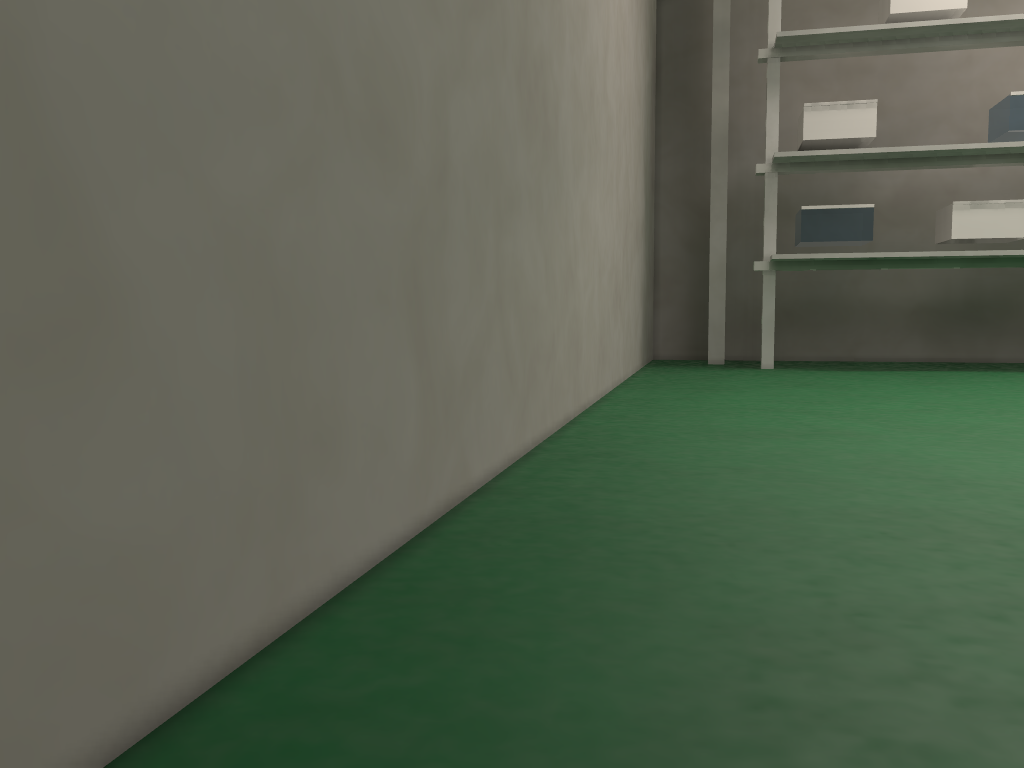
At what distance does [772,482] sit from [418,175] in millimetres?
1043

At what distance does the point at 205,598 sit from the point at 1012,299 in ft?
23.014

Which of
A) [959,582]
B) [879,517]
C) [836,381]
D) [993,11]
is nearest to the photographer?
[959,582]

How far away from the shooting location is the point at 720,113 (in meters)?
6.300

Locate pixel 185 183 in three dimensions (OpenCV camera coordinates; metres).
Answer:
(-0.308, -0.189, 0.814)

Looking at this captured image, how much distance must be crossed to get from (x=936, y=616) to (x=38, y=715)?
977mm

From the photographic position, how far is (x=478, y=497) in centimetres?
177.0

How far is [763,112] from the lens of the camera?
6.797 meters

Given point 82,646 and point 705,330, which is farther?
point 705,330

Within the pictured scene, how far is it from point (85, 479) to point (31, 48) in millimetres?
327

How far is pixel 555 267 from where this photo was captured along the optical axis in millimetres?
2713

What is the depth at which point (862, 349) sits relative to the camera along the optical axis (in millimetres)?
6768

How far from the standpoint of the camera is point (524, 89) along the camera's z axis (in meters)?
2.237

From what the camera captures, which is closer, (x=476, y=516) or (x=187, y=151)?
(x=187, y=151)

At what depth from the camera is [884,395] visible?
3.956 meters

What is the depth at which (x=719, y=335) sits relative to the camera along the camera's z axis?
642.5 cm

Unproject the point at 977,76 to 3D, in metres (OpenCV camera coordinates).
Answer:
(3.476, -2.296, 6.435)

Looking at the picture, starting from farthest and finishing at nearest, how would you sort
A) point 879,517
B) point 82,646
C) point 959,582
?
point 879,517 > point 959,582 > point 82,646

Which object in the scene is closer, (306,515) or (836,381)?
(306,515)

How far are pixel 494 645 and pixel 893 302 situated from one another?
6511 millimetres

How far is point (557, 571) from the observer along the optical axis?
125.8 cm

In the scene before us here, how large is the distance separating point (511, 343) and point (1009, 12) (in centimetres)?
618.1

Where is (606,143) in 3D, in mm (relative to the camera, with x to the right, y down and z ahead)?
(430, -1094, 3920)
